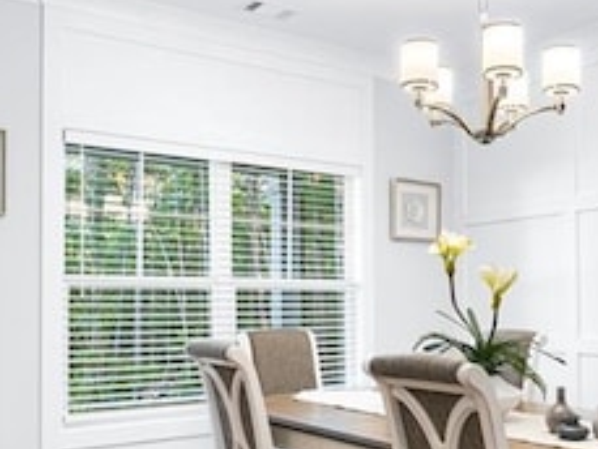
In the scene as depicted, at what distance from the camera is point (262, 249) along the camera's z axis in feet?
14.8

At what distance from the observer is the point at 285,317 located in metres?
4.56

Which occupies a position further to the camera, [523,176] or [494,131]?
[523,176]

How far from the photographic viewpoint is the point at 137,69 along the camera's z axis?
163 inches

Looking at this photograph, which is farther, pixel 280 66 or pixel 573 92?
pixel 280 66

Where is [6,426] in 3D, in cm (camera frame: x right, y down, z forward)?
(-133, 95, 364)

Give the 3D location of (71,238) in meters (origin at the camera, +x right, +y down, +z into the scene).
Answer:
(-1.09, 0.09, 3.96)

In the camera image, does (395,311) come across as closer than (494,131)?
No

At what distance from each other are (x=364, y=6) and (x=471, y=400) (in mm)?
2873

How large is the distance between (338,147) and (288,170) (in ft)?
1.16

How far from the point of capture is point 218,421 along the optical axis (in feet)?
9.44

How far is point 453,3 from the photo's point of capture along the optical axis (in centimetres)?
400

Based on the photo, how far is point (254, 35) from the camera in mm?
4464

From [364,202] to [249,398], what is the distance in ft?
8.06

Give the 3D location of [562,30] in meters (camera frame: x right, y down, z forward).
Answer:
(1.51, -1.09, 4.37)

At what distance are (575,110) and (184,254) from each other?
2368 mm

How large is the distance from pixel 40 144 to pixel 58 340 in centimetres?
93

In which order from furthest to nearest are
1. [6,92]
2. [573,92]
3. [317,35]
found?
[317,35] → [6,92] → [573,92]

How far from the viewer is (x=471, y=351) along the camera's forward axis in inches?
93.2

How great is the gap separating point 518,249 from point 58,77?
2.76 metres

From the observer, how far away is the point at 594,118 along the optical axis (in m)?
4.29

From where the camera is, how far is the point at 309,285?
4.64m

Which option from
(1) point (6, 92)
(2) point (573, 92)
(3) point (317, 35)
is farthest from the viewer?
(3) point (317, 35)
